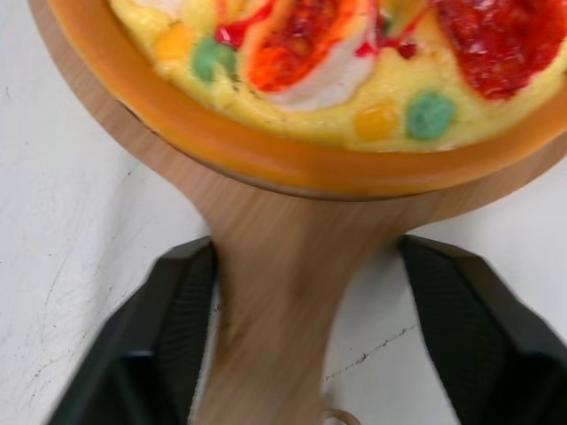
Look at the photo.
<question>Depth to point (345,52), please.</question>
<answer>7.7 cm</answer>
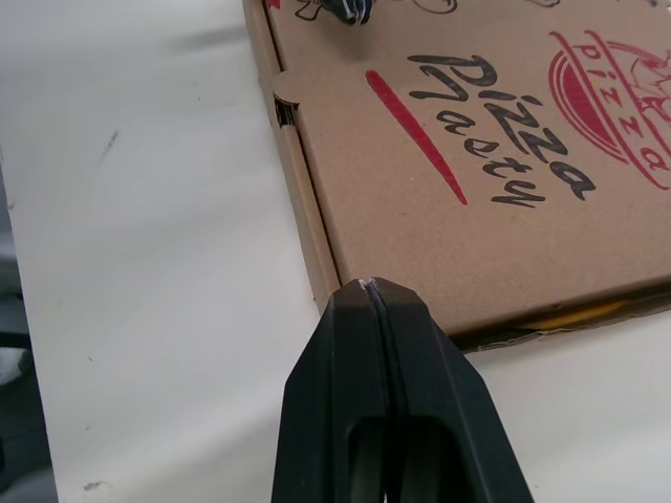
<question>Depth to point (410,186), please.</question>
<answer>12.3 cm</answer>
